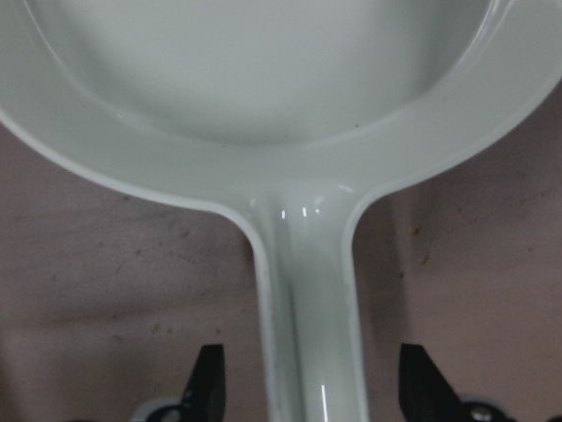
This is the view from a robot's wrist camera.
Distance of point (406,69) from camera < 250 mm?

yes

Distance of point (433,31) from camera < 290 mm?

yes

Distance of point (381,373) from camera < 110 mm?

no

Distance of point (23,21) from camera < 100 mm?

no

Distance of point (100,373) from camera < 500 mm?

yes

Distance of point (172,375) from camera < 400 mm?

yes

